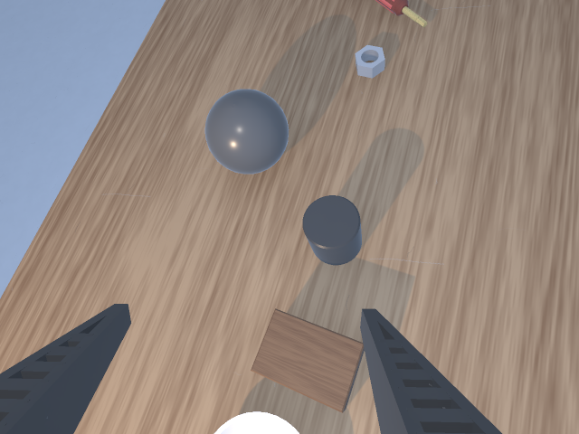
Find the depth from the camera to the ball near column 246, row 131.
0.289 meters.

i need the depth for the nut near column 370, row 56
It's about 0.367 meters away.

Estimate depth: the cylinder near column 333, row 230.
The cylinder near column 333, row 230 sits about 0.264 meters away.

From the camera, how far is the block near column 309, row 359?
The depth is 0.246 meters.

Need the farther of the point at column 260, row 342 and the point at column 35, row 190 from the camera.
That's the point at column 35, row 190.

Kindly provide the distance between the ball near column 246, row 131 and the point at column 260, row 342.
Somewhere around 0.162 meters.

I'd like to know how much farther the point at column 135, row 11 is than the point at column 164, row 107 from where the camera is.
Something like 1.307 meters.

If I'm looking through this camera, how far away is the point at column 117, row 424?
About 0.287 meters.

